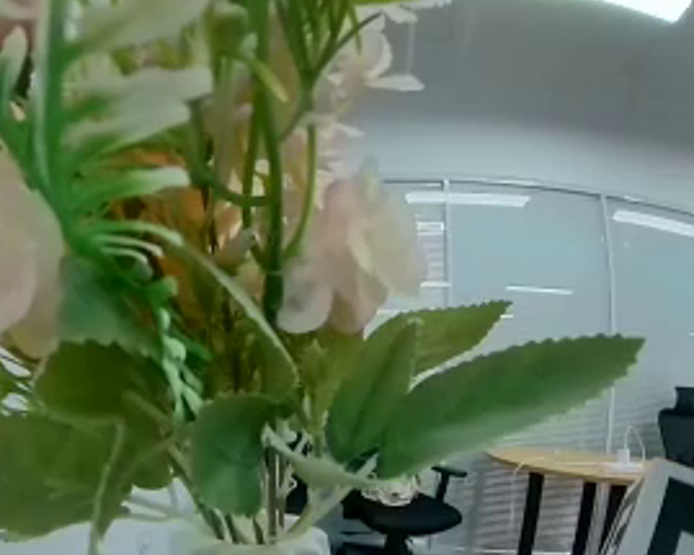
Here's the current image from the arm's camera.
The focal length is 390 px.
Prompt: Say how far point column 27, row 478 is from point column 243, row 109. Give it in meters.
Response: I get 0.082 meters.

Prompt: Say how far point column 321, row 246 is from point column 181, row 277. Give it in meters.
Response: I get 0.029 meters.

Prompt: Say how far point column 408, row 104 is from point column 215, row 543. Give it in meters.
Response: I get 2.883 meters.

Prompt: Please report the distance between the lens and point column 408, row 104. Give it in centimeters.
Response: Estimated at 266.4 centimeters.

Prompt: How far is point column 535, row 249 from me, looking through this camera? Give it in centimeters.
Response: That's 241.8 centimeters.

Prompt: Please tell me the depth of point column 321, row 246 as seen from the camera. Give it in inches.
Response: 3.2 inches.

